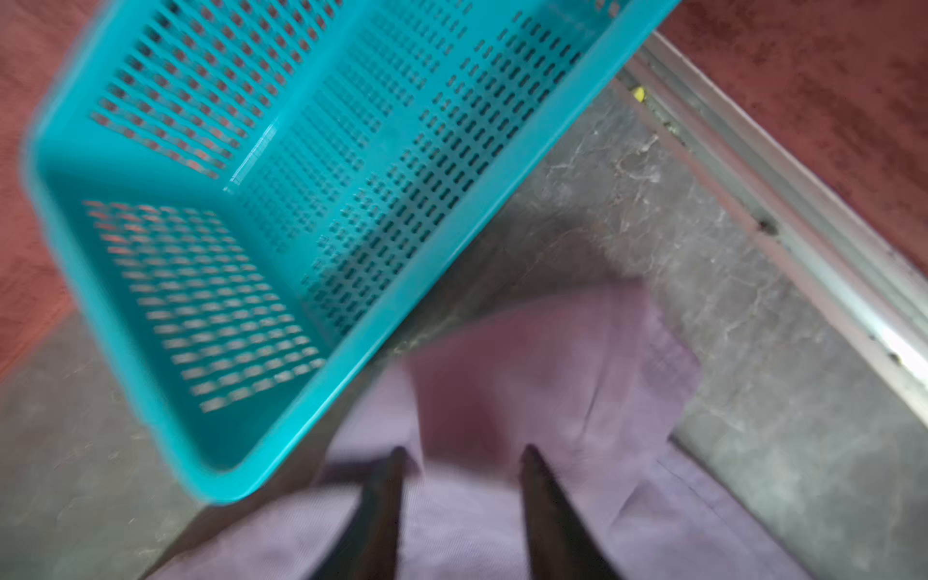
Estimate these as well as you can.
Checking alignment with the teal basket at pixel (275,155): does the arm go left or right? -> left
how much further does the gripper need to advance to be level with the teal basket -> about 237 millimetres
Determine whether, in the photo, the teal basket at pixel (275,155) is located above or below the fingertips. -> above
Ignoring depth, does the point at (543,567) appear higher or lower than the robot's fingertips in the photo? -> lower
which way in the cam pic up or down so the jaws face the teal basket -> up
